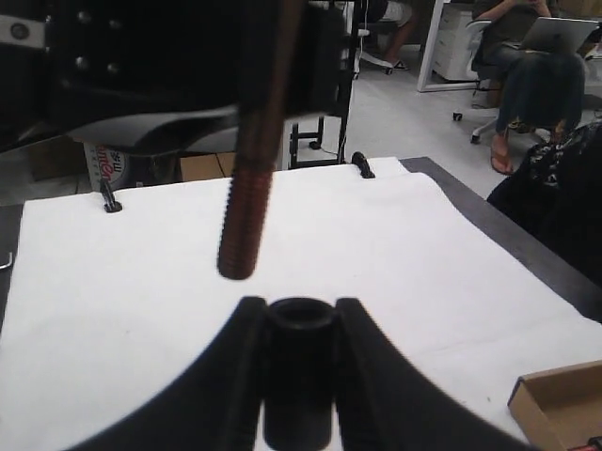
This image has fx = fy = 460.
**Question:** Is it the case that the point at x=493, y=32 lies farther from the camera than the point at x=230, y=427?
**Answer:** Yes

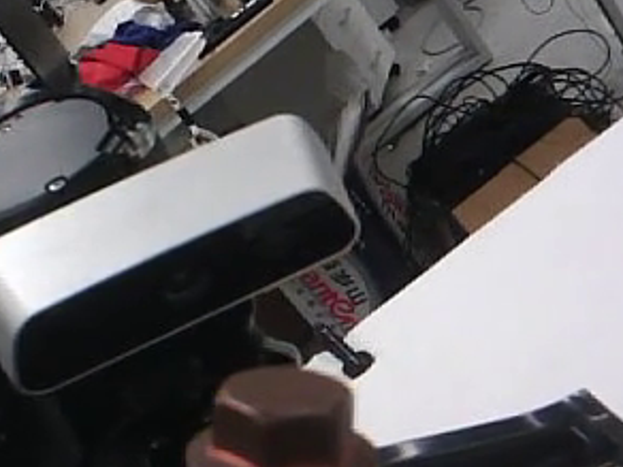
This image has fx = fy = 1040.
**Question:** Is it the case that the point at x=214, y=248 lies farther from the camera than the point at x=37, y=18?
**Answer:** No

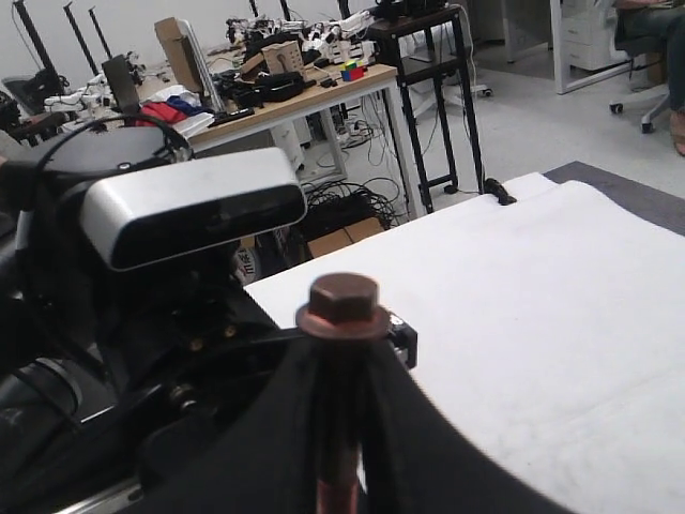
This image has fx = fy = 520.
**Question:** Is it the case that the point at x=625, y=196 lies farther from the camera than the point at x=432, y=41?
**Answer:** No

